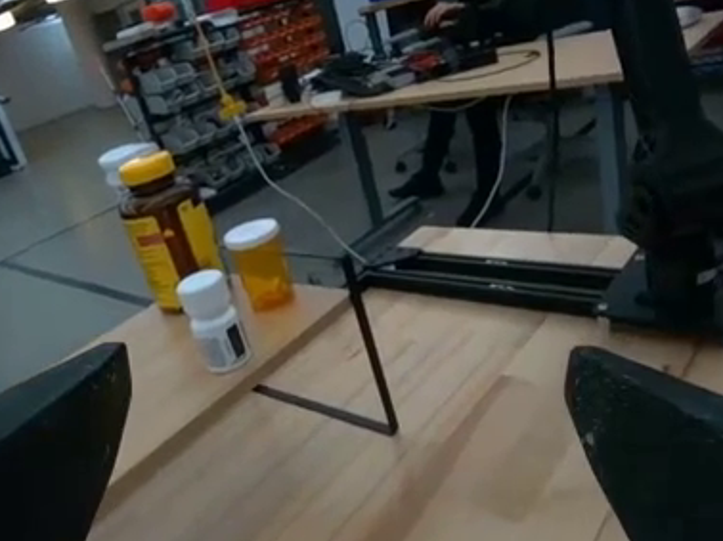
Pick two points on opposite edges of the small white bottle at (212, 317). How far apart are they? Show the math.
Actual span: about 7.3 cm
Edge pixels: (197, 274), (232, 369)
Apparent span = sqrt((232 - 197)^2 + (369 - 274)^2) = 101 px
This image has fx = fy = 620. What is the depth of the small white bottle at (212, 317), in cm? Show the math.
Depth = focal length * actual span / apparent span = 620 * 7.3 / 101 = 44.8 cm
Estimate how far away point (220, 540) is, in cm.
50.4
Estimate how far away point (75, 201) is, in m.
5.051
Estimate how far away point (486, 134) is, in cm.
305.0
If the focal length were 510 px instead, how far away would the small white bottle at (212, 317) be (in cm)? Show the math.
Depth = focal length * actual span / apparent span = 510 * 7.3 / 101 = 36.9 cm
